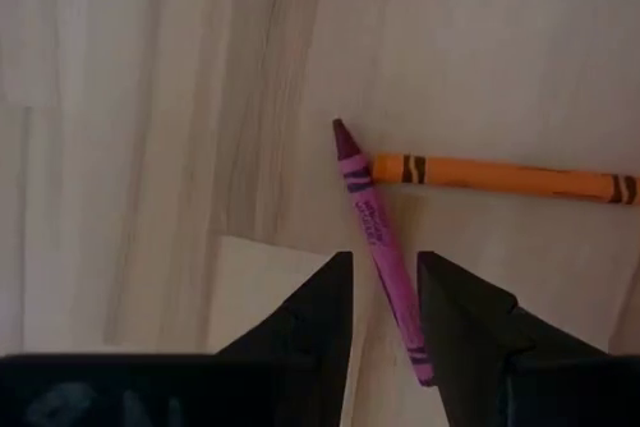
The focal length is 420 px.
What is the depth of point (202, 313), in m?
0.145
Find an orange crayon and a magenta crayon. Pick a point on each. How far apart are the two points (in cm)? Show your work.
Orange crayon: pixel (603, 188), depth ≈ 12.2 cm
Magenta crayon: pixel (385, 249), depth ≈ 13.0 cm
Gap in the image plane ≈ 6.7 cm
Depth gap = 13.0 - 12.2 = 0.8 cm
Distance = √(gap in the image plane² + depth gap²) = √(6.7² + 0.8²) = 6.7 cm
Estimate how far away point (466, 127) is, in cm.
12.6
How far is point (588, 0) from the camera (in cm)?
11.6
